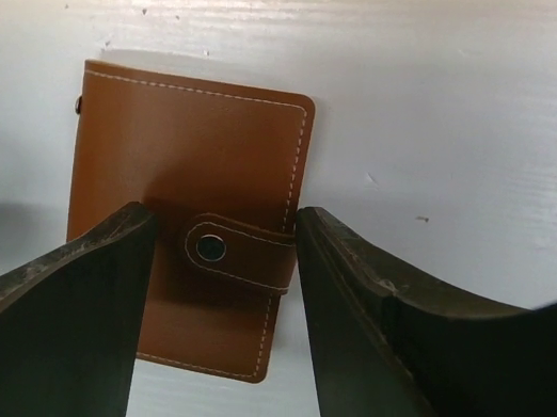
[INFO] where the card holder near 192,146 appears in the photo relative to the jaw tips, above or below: Above
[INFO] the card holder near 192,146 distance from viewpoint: 15 centimetres
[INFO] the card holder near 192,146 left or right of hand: Left
